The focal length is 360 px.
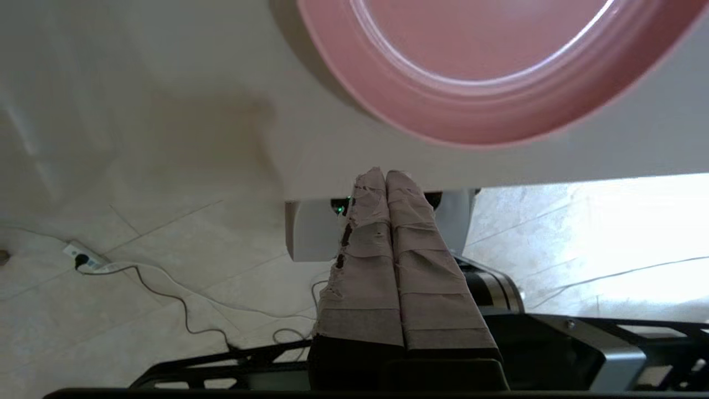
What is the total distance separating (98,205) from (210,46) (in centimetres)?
12.2

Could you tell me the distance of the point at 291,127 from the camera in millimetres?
203

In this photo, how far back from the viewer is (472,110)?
0.653 ft

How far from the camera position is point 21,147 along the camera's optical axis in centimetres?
19.1

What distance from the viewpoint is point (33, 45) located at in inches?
6.54

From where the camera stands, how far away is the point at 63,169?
7.92 inches

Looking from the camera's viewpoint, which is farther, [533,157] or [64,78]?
[533,157]

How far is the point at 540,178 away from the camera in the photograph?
244mm

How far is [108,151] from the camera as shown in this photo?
0.650 feet

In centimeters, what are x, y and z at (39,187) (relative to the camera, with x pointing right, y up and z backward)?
(-18.3, 1.0, -20.6)

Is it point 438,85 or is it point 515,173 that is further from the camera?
point 515,173

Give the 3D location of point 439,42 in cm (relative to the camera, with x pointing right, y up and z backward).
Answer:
(4.4, 8.6, -18.9)

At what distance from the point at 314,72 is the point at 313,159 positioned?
51mm

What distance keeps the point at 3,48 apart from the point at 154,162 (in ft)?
0.26

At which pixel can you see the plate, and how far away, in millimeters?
(471, 72), 197 millimeters

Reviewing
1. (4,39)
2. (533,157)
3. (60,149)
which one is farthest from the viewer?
(533,157)

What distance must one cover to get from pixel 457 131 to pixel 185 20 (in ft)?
0.48

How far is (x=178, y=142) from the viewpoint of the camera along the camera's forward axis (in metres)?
0.20
